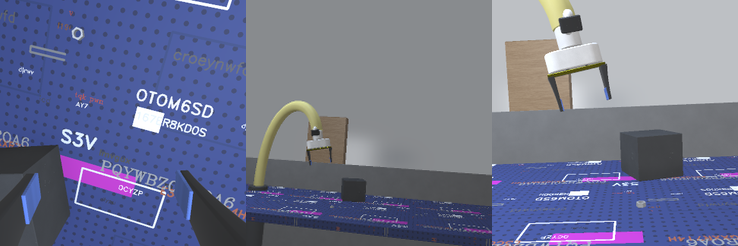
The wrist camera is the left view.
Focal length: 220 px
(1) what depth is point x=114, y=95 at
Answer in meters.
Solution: About 0.271 meters from the camera.
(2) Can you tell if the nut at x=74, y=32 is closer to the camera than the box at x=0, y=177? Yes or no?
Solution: No.
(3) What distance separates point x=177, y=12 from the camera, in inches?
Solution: I'd say 9.5 inches.
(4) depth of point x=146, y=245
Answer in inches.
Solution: Around 12.5 inches.
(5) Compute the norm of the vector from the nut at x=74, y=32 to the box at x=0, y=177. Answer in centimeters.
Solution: Roughly 18.2 centimeters in a straight line.
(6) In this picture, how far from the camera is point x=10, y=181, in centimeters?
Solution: Looks like 21.5 centimeters.
